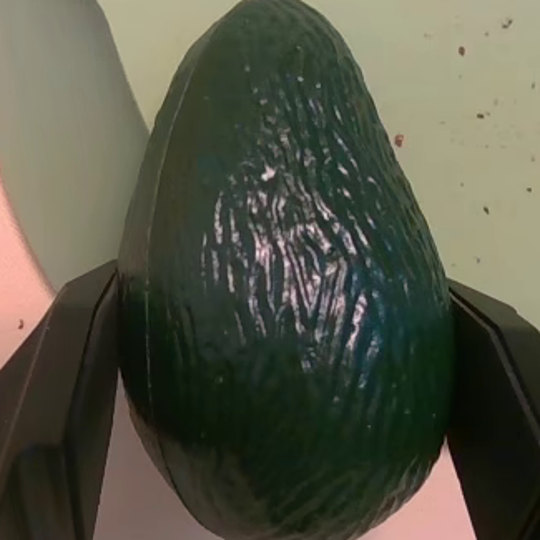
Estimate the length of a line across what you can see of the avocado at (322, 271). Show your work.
Physical size: about 5.2 cm
Endpoints: (120, 275), (442, 269)
Apparent size = sqrt((442 - 120)^2 + (275 - 269)^2) = 322 px
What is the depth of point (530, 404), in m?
0.088
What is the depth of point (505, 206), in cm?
14.9
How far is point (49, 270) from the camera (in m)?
0.146
